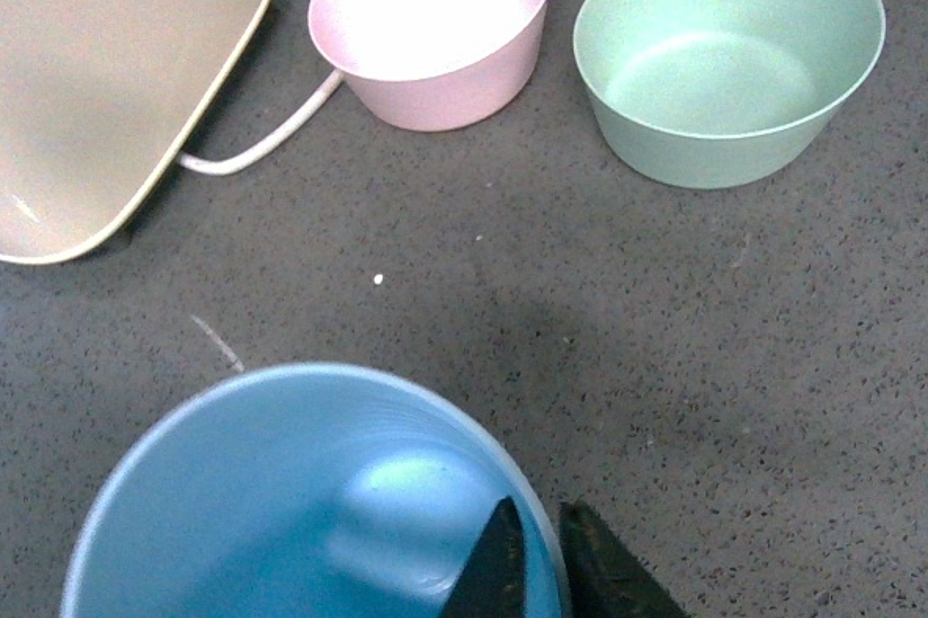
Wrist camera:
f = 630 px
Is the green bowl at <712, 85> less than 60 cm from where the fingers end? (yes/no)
yes
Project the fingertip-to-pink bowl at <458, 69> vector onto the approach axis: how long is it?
21.4 cm
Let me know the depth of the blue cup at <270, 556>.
13.9 cm
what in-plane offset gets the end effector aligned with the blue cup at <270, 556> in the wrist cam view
left 5.2 cm; down 3.5 cm
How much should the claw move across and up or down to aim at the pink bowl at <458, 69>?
left 1.3 cm; up 5.0 cm
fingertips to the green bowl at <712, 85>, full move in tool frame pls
right 10.4 cm; up 4.2 cm; forward 23.9 cm
